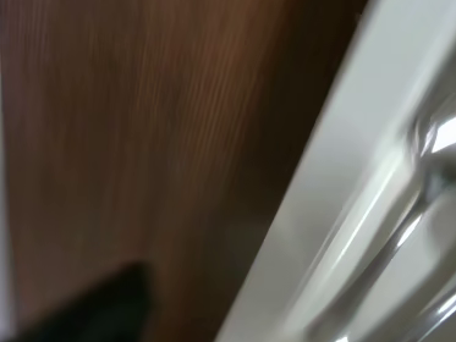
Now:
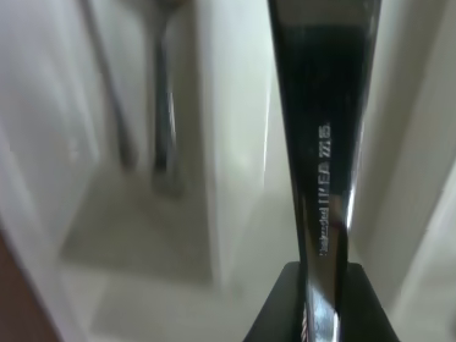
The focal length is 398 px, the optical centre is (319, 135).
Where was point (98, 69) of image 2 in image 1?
[347, 281]
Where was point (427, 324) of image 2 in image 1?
out of view
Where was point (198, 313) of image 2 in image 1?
out of view
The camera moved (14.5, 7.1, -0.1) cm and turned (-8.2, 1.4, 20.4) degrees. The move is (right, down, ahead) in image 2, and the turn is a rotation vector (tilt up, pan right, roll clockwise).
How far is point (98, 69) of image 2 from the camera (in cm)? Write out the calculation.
Match in image 1: (347, 281)
Lens distortion: small
Corrected for the turn = (347, 281) rotated by (8.2, -1.4, -20.4) degrees = (374, 204)
Disparity in x = 374 − 98 = 276 px
Pixels from centre = 374 − 319 = 55 px
Depth = (focal length × move right − pixels from centre × move ahead) / disparity = (398 × 14.5 − 55 × (-0.1)) / 276 = (5771 − (-5.5)) / 276 = 5776.5 / 276 = 20.9 cm
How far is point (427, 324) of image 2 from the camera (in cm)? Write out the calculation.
Match in image 1: out of view, so can't triangulate
Depth by eye ≈ 30.2 cm
